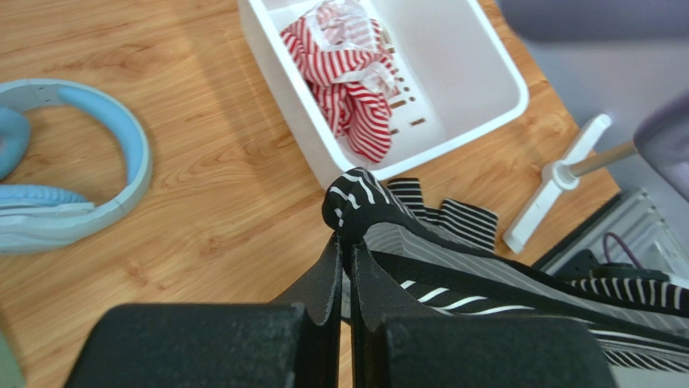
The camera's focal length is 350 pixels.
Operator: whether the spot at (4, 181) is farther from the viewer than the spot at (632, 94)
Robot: No.
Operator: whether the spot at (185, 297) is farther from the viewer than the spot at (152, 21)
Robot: No.
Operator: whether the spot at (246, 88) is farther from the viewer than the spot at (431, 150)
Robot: Yes.
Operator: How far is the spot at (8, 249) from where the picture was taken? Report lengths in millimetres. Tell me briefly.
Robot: Roughly 336 mm from the viewpoint.
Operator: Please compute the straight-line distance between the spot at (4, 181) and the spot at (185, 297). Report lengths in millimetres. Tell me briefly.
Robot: approx 245 mm
